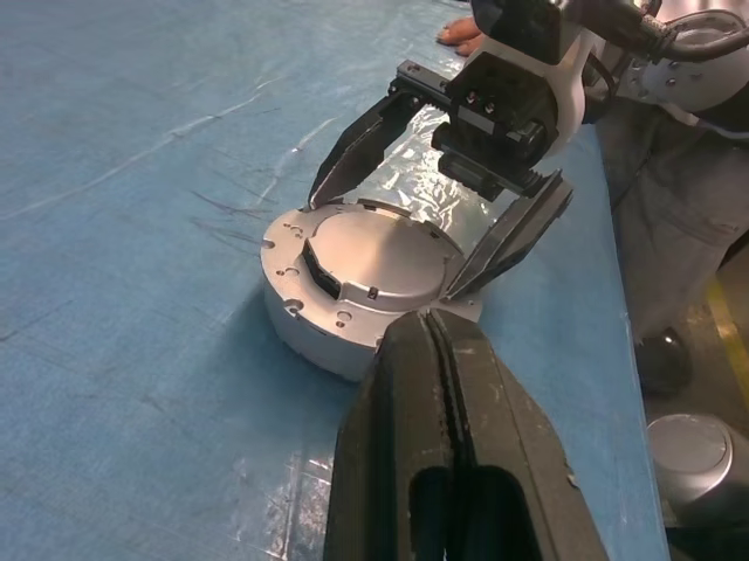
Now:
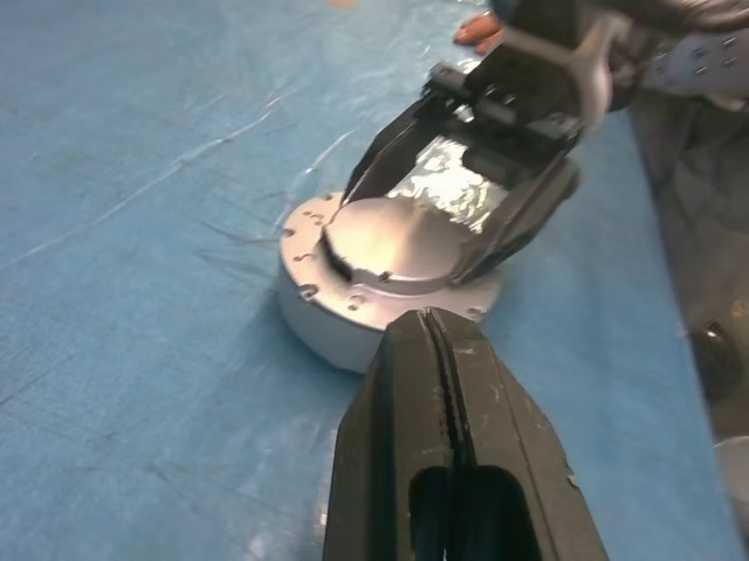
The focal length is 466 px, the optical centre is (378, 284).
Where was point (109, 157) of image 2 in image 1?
[104, 124]
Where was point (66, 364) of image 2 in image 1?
[67, 307]
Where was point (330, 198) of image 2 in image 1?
moved
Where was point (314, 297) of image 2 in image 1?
moved
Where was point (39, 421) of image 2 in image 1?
[43, 354]
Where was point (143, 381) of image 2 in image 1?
[138, 326]
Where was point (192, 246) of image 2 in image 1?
[184, 211]
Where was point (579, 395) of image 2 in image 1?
[527, 360]
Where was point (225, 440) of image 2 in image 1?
[213, 379]
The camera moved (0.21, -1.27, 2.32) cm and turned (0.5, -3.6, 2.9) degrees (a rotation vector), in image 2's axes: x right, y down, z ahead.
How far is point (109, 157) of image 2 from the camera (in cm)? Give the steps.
Same point in image 1: (104, 124)
Lens distortion: small
With the camera's turn undone = (104, 124) rotated by (-0.5, 3.6, -2.9) degrees = (135, 147)
Parallax in x = 135 - 109 = 26 px
Pixels from centre = 135 - 378 = -243 px
Depth = (focal length * move right - pixels from centre * move ahead) / parallax = (466 * 0.21 - (-243) * 2.32) / 26 = (97.86 - (-563.76)) / 26 = 661.62 / 26 = 25.4 cm
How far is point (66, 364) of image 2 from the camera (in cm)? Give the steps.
Same point in image 1: (67, 307)
Lens distortion: too large to triangulate
Depth ≈ 17.0 cm
